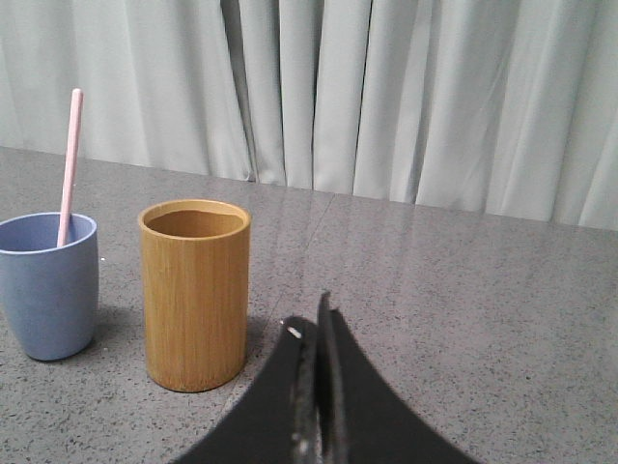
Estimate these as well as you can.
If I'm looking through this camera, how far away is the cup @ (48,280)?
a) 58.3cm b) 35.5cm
b
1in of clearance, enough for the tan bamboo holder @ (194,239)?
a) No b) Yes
a
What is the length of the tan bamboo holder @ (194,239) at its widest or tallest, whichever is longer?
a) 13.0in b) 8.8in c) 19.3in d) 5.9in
d
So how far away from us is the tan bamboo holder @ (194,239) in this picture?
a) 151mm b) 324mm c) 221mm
b
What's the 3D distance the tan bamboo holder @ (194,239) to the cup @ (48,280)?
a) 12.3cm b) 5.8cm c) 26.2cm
a
